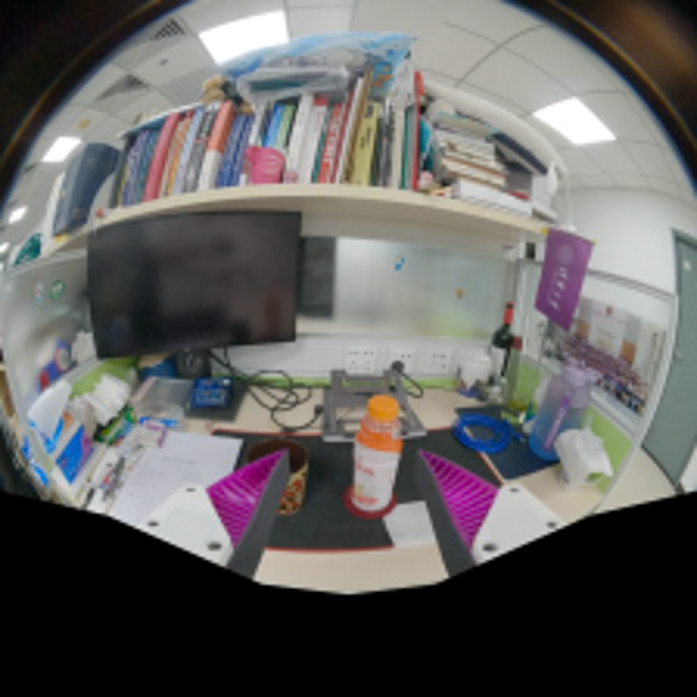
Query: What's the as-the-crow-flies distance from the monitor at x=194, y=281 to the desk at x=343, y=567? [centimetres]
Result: around 61.4 cm
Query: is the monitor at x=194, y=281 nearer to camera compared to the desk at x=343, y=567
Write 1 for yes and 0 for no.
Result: 0
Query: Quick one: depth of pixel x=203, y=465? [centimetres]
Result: around 41.6 cm
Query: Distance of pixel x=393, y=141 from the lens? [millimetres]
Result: around 414 mm
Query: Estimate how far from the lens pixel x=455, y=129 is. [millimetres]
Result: around 428 mm
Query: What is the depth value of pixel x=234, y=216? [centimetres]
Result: around 51.4 cm
